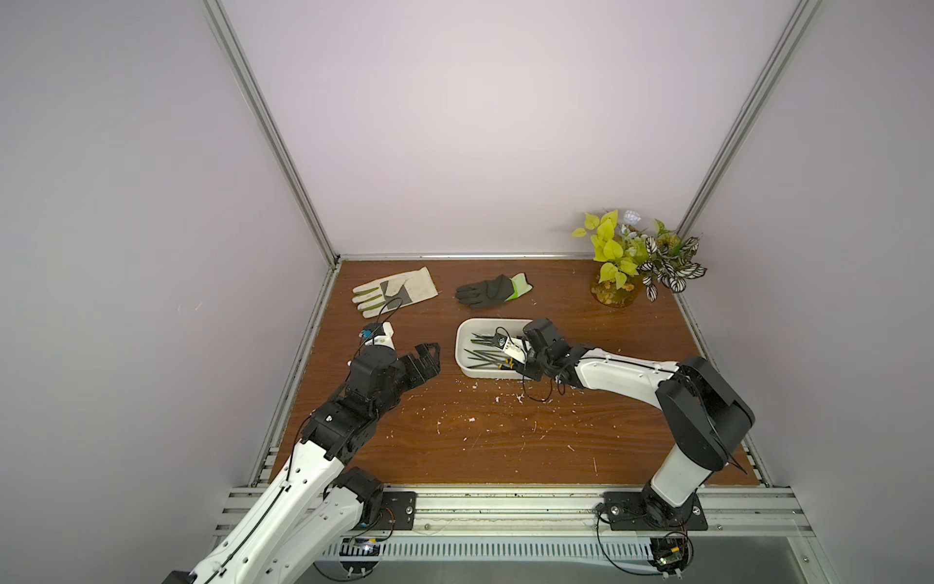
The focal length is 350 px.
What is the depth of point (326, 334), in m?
1.06
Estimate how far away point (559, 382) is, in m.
0.69
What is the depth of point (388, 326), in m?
0.70
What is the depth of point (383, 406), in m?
0.58
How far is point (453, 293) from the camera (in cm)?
112.7
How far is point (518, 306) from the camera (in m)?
1.12
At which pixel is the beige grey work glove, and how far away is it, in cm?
(374, 298), 112.5 cm
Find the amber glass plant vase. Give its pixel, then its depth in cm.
(606, 292), 109.7 cm
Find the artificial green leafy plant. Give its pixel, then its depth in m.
(618, 258), 0.945 m
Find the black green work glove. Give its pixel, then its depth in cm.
(493, 292), 112.7 cm
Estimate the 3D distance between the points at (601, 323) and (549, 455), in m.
0.42
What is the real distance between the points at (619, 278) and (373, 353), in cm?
64.7
